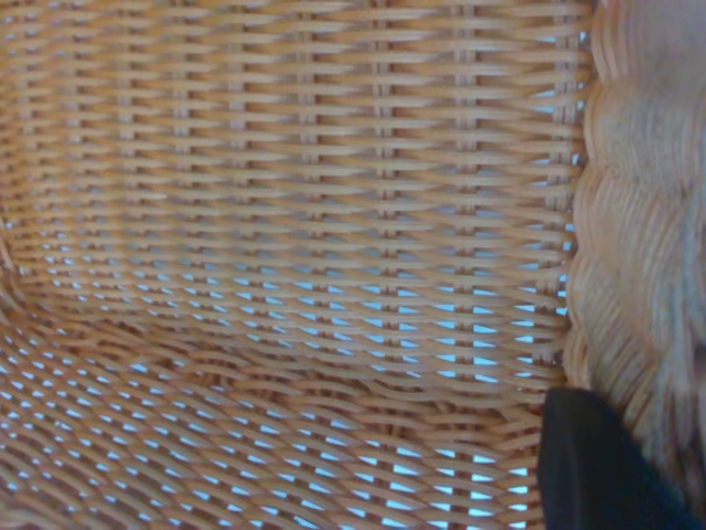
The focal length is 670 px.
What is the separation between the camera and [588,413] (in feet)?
0.370

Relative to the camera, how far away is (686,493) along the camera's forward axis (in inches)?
4.35

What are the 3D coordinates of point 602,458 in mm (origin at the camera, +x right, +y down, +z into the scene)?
(37, 27, 98)

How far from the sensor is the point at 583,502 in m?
0.088

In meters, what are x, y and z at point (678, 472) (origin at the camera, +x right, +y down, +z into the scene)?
(0.055, 0.033, 0.112)

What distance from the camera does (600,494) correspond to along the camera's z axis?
0.090 metres

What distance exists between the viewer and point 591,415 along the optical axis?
0.367 feet

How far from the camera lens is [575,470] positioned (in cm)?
9.7

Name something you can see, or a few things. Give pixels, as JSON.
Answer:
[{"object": "weave", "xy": [310, 221]}]

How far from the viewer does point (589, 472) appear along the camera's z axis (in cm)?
9.5

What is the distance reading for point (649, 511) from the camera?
0.086 metres
